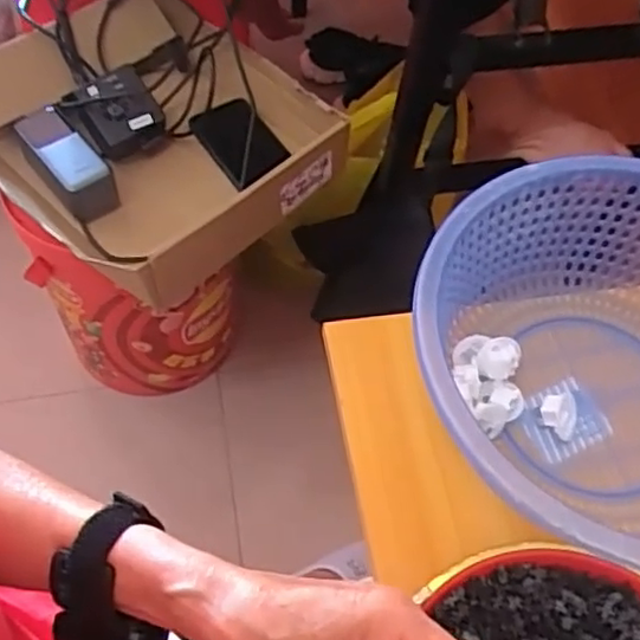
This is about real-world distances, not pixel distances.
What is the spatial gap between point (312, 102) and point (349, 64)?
604 millimetres

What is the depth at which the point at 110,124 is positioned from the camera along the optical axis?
0.782 metres

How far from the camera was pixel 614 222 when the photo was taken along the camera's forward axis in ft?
1.829

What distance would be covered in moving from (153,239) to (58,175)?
0.385 feet

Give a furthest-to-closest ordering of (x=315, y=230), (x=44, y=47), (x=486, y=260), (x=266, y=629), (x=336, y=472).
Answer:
(x=336, y=472) > (x=315, y=230) > (x=44, y=47) > (x=486, y=260) > (x=266, y=629)

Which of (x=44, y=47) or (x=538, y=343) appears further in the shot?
(x=44, y=47)

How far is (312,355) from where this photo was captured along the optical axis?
112.2 centimetres

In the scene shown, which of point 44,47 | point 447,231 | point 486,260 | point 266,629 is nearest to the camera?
point 266,629

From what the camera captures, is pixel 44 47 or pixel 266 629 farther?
pixel 44 47

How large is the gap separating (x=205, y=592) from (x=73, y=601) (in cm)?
7.9

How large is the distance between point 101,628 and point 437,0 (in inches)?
26.44

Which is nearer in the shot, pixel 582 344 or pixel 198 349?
pixel 582 344

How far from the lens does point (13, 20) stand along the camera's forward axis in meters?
1.115

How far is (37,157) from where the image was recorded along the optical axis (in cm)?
77.1

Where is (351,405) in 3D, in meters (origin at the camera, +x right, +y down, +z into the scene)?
(0.023, 0.062, 0.546)

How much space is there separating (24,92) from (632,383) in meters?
0.651

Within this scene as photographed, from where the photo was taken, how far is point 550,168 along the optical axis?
0.519 metres

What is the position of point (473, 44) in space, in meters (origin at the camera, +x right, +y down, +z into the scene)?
(0.155, -0.279, 0.753)

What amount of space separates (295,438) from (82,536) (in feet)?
2.625

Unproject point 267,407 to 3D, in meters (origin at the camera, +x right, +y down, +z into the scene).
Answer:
(-0.080, 0.134, 1.143)

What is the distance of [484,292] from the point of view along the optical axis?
57.3 centimetres

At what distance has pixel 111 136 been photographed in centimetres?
79.3

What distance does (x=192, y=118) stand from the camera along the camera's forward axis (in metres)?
0.836
